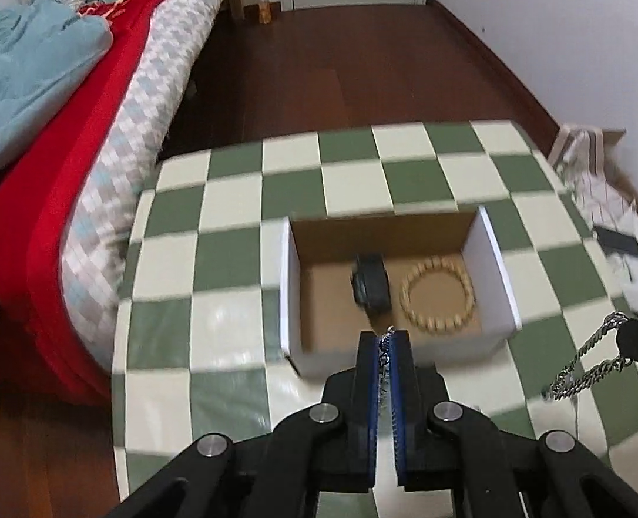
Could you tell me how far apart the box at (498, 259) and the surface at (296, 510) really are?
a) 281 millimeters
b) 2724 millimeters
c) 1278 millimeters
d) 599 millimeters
a)
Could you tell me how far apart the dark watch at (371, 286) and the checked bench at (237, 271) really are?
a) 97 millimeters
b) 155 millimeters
b)
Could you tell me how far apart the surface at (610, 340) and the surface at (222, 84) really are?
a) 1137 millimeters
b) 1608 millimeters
b)
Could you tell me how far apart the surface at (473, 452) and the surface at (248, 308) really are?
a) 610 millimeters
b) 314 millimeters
b)
